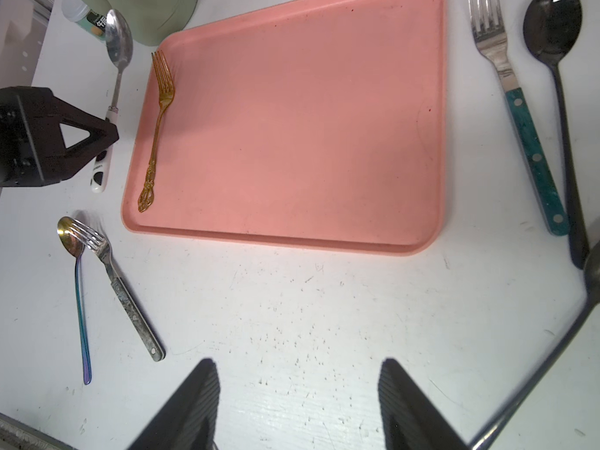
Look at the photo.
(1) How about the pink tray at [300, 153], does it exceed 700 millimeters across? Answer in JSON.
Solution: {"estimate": false}
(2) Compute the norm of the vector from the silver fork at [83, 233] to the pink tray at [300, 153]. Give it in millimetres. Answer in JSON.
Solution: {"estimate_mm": 320}
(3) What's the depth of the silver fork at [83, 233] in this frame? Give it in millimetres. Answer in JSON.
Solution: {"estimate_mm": 400}
